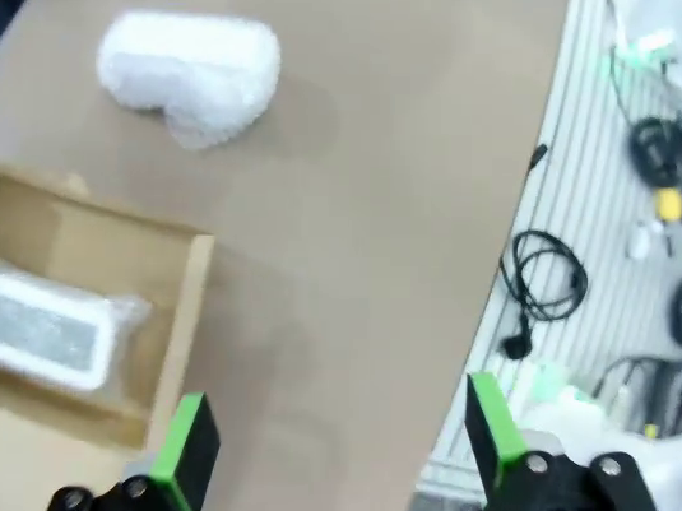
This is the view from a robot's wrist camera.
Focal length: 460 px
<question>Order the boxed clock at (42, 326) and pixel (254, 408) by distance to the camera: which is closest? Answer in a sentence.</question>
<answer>Of the boxed clock at (42, 326) and pixel (254, 408), the lower depth value goes to the boxed clock at (42, 326).</answer>
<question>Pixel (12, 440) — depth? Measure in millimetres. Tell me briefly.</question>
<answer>From the lens, pixel (12, 440) is about 287 millimetres away.</answer>
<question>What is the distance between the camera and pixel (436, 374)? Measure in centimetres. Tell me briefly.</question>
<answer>The range from the camera to pixel (436, 374) is 45.4 centimetres.</answer>
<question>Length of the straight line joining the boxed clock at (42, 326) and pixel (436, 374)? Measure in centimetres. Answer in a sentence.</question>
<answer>The boxed clock at (42, 326) and pixel (436, 374) sit about 37.1 centimetres from each other.</answer>
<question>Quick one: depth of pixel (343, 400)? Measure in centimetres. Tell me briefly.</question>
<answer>From the lens, pixel (343, 400) is about 43.2 centimetres away.</answer>
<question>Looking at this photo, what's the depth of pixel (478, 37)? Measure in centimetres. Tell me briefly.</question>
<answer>The z-distance from the camera to pixel (478, 37) is 48.8 centimetres.</answer>
